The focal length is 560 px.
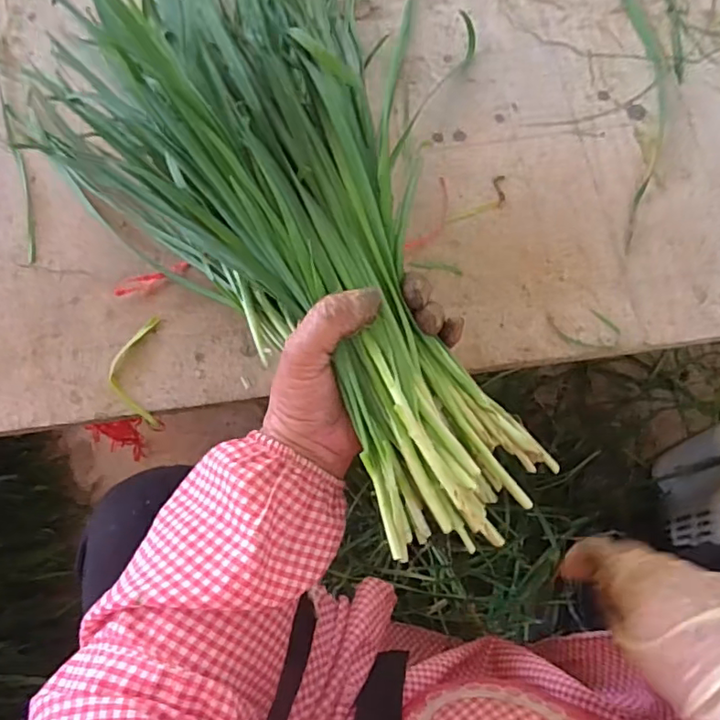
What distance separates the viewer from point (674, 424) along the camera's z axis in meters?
0.81

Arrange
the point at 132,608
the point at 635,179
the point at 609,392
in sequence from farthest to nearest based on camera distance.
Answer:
the point at 609,392, the point at 635,179, the point at 132,608

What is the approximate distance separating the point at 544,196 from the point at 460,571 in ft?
1.47

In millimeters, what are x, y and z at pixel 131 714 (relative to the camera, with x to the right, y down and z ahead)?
(-106, 164, 237)

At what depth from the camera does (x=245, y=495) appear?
284mm

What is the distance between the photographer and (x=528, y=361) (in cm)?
44.3

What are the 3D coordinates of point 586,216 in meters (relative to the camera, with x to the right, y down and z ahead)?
(0.186, -0.114, 0.487)

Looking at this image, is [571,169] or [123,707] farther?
[571,169]

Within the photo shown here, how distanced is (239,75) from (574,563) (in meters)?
0.36

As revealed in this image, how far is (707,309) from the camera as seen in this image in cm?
45.7

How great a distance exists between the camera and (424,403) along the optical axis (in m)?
0.28

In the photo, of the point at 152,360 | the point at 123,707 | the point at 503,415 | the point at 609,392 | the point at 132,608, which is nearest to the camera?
the point at 123,707

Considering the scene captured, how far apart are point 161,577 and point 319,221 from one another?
0.660 feet

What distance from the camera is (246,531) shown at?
0.28 metres

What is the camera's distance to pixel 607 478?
78.3 cm

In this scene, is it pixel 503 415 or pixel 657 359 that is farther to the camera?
pixel 657 359

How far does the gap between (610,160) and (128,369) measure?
43.9 cm

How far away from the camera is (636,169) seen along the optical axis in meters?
0.51

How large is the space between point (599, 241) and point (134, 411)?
1.301 ft

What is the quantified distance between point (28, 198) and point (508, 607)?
26.95 inches

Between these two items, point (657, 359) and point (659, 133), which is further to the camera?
point (657, 359)

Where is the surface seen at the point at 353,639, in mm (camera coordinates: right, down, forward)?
(-5, 198, 372)

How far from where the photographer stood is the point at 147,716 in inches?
9.41
